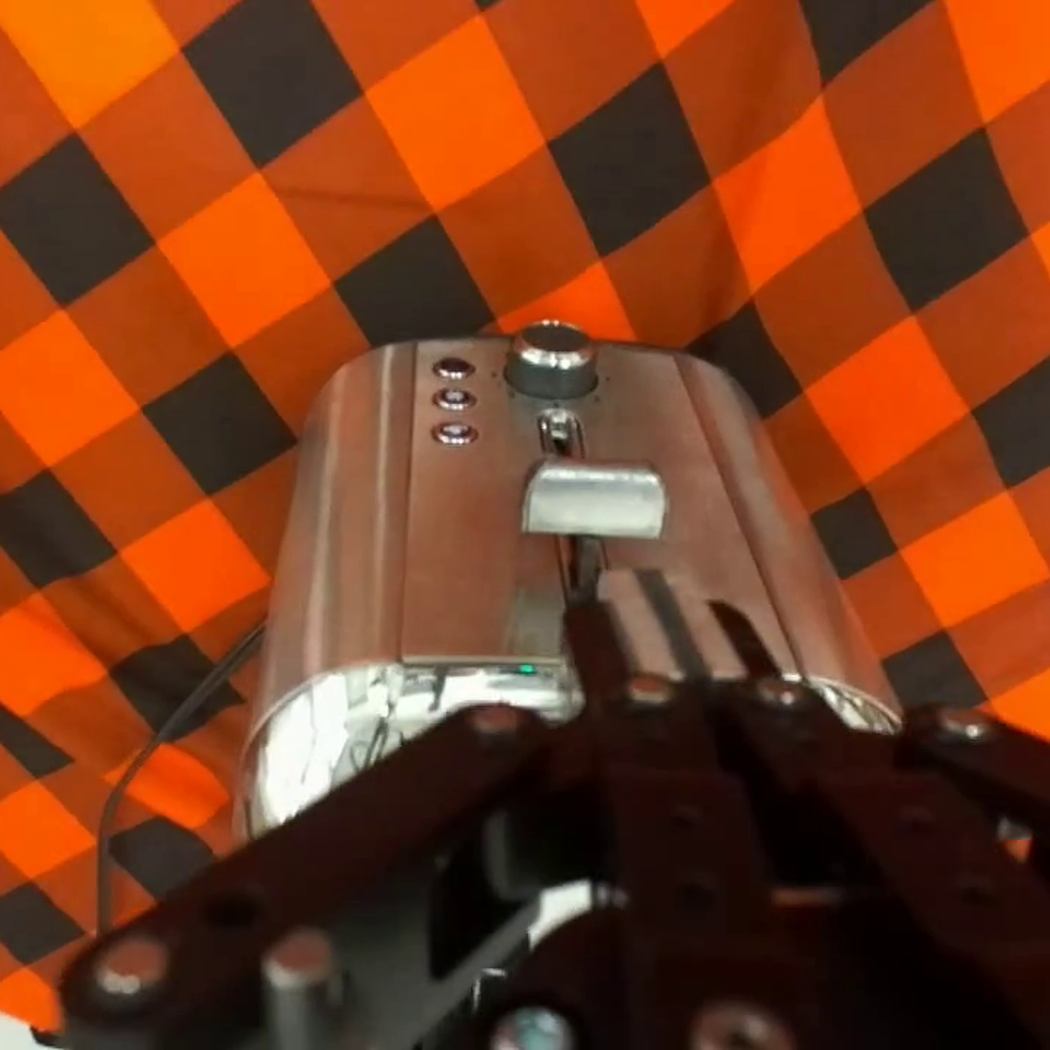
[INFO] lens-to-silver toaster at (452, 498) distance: 270 mm
